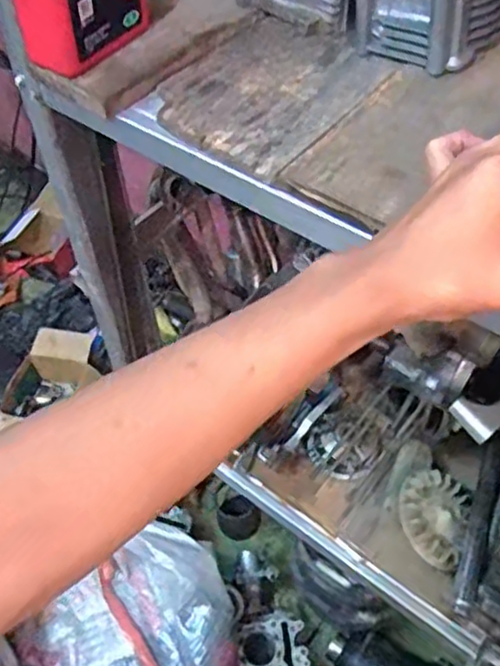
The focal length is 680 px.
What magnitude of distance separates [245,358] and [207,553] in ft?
3.048

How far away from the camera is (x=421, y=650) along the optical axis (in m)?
1.272

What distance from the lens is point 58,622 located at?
46.28 inches

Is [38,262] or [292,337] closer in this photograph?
[292,337]

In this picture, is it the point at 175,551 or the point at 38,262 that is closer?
the point at 175,551

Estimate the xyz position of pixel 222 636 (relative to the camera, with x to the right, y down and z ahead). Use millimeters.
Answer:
(-45, 497, 1152)

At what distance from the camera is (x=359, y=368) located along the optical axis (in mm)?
1068

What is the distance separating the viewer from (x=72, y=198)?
2.437ft

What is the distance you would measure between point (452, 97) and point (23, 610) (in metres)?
0.472

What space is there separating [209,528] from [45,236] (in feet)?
2.924

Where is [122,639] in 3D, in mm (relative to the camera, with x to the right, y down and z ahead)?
(-209, 501, 1144)

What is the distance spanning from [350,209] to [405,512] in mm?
515

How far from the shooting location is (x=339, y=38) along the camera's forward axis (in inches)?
23.80

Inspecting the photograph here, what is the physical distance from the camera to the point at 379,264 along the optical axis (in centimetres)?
35.3

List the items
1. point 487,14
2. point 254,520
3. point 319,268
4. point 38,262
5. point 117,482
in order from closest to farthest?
point 117,482, point 319,268, point 487,14, point 254,520, point 38,262

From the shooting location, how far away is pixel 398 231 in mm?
358

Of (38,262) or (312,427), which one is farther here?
(38,262)

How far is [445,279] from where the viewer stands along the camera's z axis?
34.3cm

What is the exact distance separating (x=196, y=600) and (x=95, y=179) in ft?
2.467

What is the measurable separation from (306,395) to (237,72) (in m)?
0.568

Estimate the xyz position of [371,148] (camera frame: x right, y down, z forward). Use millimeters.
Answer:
(91, -138, 502)

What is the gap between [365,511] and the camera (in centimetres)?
93.1

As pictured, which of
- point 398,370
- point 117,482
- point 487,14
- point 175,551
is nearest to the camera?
point 117,482
